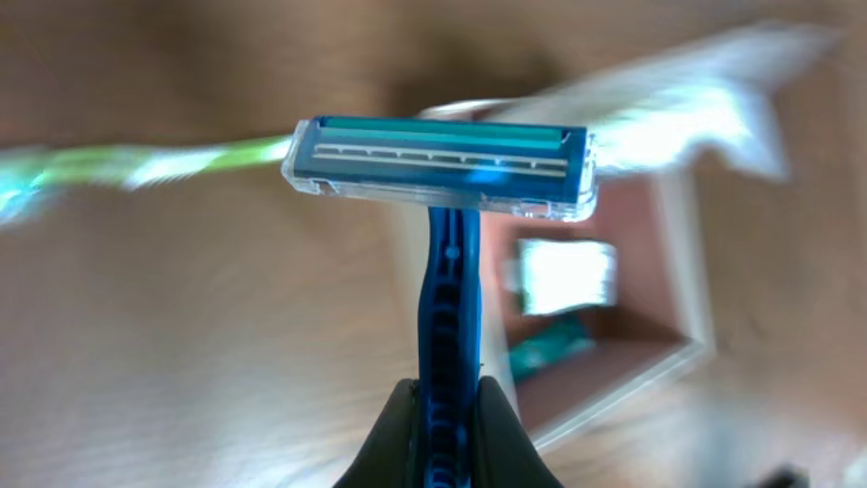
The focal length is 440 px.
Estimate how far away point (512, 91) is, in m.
0.374
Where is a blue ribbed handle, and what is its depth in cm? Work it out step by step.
Position in the image: (450, 302)
Opposite edges: (419, 347), (478, 347)
Size in the image = 478 - 419 = 59 px
Real size: about 1.1 cm
Depth = focal length * real size / size in the image = 440 * 1.1 / 59 = 8.2 cm
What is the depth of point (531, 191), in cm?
7.1
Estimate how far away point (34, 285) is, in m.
0.212
